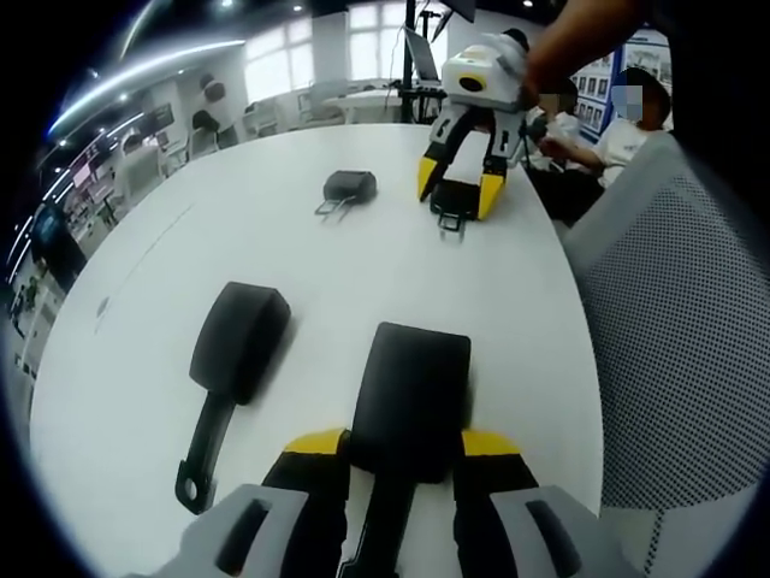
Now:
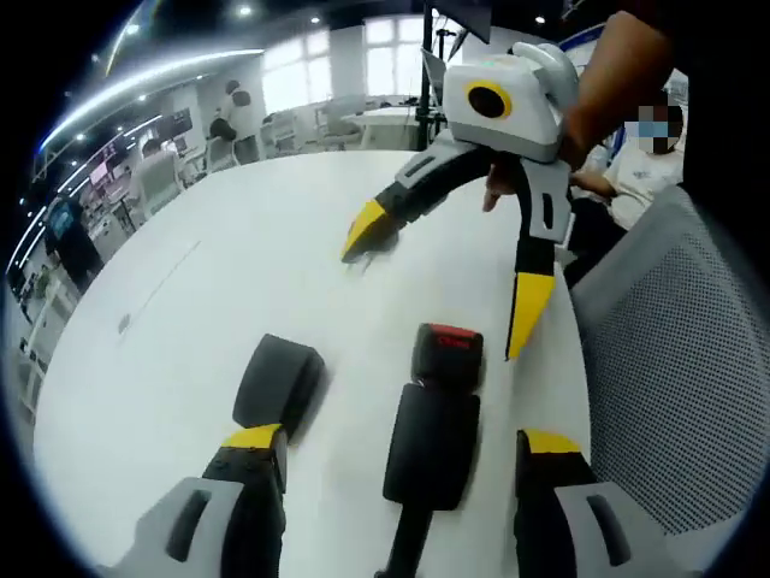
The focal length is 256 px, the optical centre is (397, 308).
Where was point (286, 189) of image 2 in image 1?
[265, 162]
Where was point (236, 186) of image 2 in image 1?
[216, 166]
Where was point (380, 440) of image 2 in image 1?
[351, 391]
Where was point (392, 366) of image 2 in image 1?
[366, 310]
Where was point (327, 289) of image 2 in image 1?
[299, 241]
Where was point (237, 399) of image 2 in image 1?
[194, 355]
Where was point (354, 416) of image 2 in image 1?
[321, 365]
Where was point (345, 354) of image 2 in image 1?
[314, 300]
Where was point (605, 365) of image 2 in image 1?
[607, 311]
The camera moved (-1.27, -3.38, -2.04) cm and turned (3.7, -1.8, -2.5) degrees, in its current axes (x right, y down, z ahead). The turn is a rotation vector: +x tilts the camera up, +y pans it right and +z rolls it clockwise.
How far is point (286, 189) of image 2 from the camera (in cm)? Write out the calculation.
Match in image 1: (265, 162)
Lens distortion: too large to triangulate
Estimated depth ≈ 45.6 cm
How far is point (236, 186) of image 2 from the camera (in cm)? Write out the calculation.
Match in image 1: (216, 166)
Lens distortion: too large to triangulate
Estimated depth ≈ 53.1 cm
